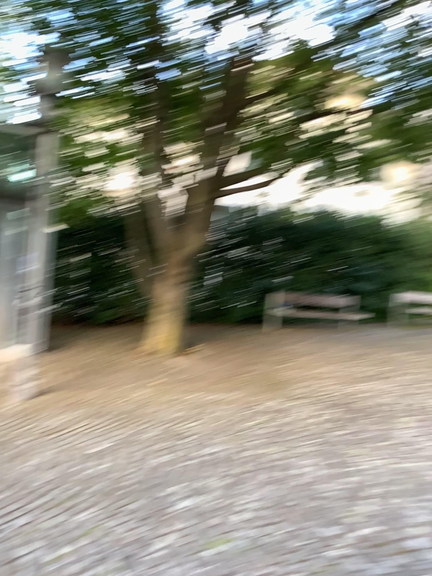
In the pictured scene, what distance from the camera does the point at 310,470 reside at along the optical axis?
303cm

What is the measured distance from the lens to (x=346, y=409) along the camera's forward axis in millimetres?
4371

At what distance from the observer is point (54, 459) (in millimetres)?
3207

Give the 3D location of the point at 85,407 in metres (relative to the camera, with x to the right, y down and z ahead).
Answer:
(-1.19, 1.15, 4.38)

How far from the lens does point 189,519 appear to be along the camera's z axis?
242 cm

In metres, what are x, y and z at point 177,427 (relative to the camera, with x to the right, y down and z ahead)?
(-0.30, 1.19, 3.88)

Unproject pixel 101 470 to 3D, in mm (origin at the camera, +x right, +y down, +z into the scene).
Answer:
(-719, 1191, 3014)

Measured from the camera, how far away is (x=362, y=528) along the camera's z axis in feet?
7.69

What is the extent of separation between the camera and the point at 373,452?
334 cm

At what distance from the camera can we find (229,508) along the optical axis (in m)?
2.54

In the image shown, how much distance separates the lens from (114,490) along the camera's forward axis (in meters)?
2.73

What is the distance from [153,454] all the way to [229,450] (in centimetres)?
54

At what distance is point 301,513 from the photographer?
8.17 feet

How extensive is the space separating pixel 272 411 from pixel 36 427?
2.02 meters
